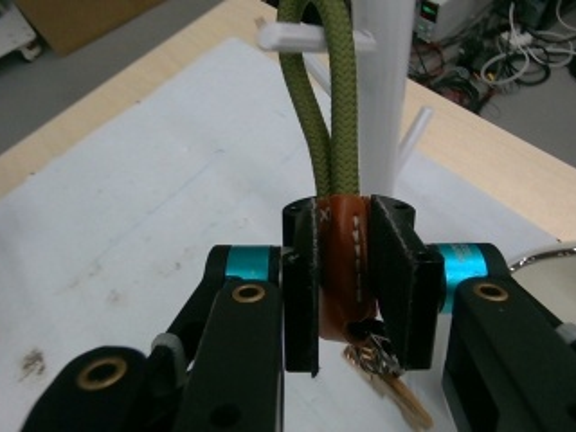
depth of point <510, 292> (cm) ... 7
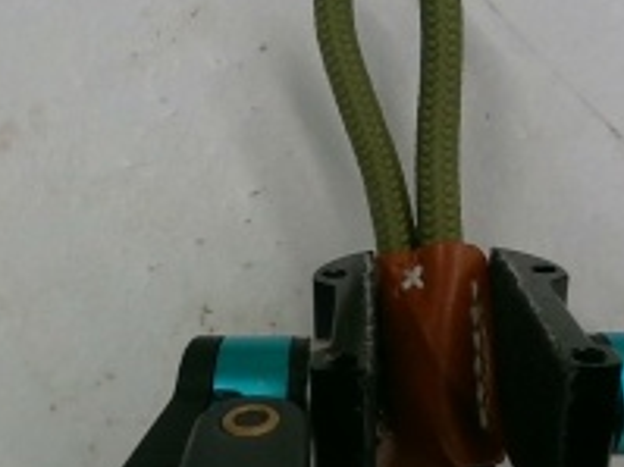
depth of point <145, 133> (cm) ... 15
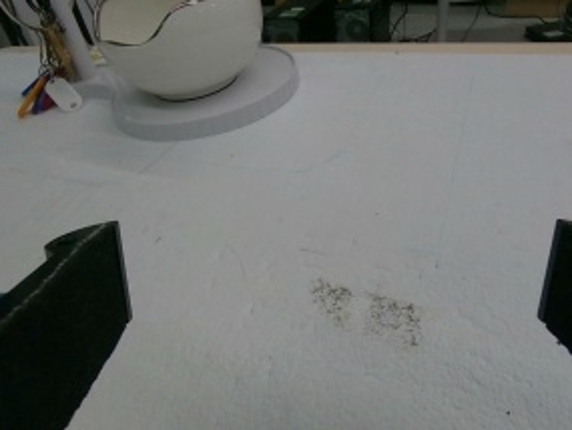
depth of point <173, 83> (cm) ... 33
